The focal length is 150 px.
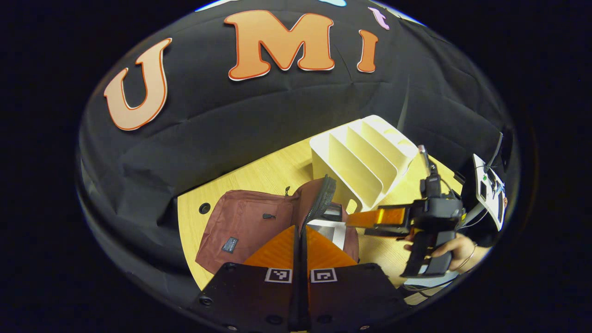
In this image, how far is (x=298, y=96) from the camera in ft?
1.598

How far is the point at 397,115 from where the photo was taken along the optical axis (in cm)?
94.5

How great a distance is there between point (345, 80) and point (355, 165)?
0.439m

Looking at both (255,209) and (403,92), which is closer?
(255,209)

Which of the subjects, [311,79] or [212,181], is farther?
[212,181]

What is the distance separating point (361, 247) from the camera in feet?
1.084

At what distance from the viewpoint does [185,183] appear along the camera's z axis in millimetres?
502

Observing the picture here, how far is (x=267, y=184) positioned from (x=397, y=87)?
1.088 metres

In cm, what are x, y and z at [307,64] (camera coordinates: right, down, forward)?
(4.2, -40.8, 38.3)

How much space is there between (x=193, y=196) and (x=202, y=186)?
0.221ft

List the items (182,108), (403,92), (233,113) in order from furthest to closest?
(403,92) > (233,113) > (182,108)

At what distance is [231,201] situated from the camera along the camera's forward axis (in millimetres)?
376

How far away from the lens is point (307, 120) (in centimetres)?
60.9

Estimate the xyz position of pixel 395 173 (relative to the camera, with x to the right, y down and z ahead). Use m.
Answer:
(0.298, 0.011, 0.368)

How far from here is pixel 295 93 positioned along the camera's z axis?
1.538 feet

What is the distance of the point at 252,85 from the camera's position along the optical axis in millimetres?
369

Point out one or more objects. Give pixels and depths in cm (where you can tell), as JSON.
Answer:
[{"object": "white-edged book", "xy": [329, 230]}, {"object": "cream bookshelf", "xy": [365, 157], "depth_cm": 46.8}, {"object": "wooden table", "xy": [259, 177], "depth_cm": 59.1}, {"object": "maroon schoolbag", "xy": [245, 226], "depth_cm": 33.8}]

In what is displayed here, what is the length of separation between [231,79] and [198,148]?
285 mm
